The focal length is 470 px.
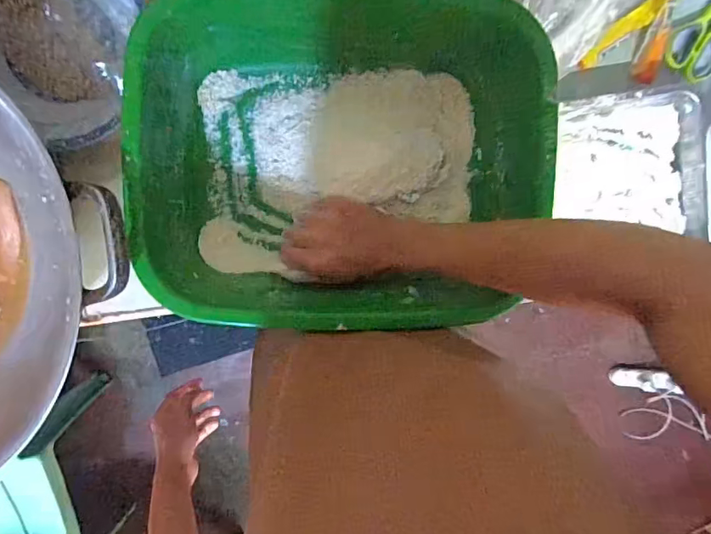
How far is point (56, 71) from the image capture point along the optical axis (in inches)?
19.44

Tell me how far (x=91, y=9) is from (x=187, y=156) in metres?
0.183

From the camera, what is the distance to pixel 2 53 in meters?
0.485

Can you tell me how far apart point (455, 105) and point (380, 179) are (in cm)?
13.0

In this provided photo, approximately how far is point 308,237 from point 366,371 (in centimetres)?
17.5

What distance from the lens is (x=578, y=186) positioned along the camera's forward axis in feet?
2.264

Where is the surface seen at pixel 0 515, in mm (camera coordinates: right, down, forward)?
(-782, 546, 1031)

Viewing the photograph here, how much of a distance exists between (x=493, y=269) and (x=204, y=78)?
35.8 cm

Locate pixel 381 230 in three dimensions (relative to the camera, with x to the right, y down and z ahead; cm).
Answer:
(2.6, -3.7, 47.8)

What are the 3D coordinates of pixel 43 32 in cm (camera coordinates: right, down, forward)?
(-33.1, -24.8, 48.4)

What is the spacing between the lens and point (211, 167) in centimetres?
52.6

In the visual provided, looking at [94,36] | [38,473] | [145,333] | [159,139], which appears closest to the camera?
[159,139]

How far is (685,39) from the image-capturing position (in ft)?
2.238

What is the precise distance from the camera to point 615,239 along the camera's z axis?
34.8 centimetres

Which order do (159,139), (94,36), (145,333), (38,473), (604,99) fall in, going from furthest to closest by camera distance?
1. (145,333)
2. (38,473)
3. (604,99)
4. (94,36)
5. (159,139)

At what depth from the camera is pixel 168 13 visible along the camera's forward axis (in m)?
0.404

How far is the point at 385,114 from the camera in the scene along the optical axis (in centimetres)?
51.3

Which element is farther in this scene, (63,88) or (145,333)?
(145,333)

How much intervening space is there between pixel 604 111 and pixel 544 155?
300 millimetres

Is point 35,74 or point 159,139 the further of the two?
point 35,74

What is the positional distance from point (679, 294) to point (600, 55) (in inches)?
19.92

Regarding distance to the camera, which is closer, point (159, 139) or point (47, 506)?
point (159, 139)

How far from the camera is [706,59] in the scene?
683 millimetres
